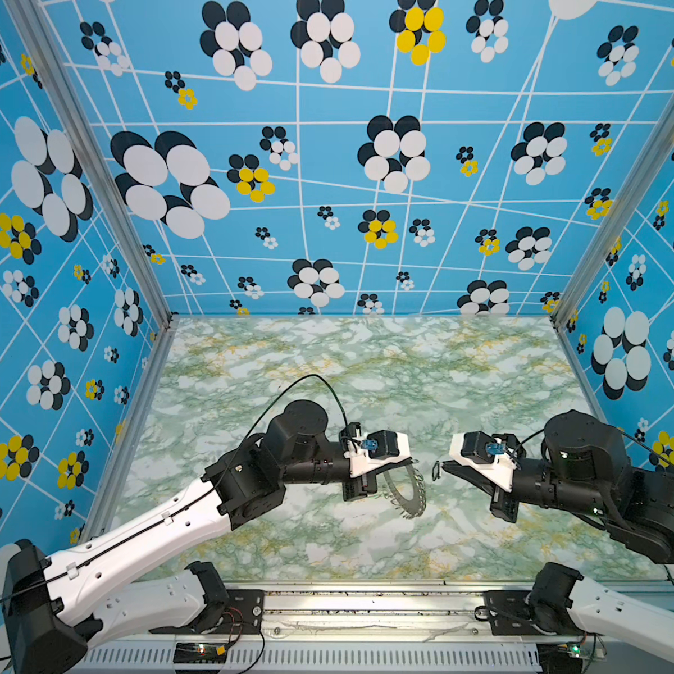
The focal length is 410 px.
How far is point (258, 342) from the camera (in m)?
1.17
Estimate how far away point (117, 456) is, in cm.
100.0
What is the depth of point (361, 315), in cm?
125.6
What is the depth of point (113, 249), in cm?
100.3
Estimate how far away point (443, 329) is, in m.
1.19
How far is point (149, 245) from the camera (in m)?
1.08
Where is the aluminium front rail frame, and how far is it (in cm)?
(309, 632), 73.2 cm
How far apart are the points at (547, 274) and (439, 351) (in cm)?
36.3
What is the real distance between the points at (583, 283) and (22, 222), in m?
1.28
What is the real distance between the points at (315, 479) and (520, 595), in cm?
50.1
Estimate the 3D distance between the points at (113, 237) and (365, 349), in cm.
69.3
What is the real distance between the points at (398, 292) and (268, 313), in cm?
39.3
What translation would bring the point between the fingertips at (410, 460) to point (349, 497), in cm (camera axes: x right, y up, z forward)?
-9.2, -4.0, -4.2
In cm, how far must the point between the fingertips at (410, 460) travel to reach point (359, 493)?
11.2
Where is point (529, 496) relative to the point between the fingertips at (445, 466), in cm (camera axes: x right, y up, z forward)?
7.7, -0.9, -10.2
